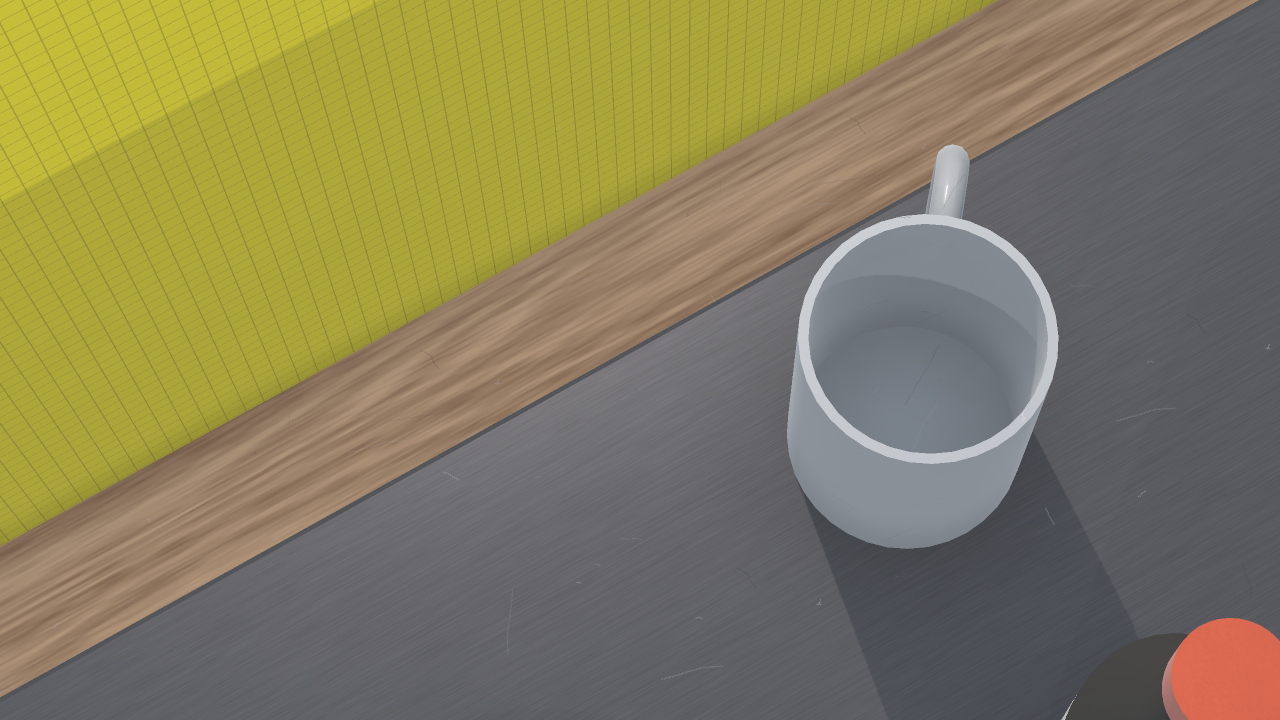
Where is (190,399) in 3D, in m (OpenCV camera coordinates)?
(-0.239, 0.021, 1.831)

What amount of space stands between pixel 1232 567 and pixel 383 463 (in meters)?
0.873

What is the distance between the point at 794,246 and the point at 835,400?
0.833 m

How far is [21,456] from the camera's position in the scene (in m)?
1.768

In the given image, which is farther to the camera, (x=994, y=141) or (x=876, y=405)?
(x=994, y=141)

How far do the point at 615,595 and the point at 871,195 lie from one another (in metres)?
0.876

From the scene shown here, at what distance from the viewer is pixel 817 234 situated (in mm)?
1925

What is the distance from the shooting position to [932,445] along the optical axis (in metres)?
1.090

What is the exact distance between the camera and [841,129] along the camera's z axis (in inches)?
76.45

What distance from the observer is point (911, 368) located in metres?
1.097

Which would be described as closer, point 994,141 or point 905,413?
point 905,413

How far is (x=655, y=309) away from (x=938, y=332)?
0.819 metres

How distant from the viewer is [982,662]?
1074 mm

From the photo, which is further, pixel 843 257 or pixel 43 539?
pixel 43 539

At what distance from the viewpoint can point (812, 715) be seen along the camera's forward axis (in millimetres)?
1070

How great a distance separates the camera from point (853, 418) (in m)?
1.092

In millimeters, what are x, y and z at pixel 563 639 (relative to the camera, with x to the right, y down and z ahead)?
(-24, 87, 1078)
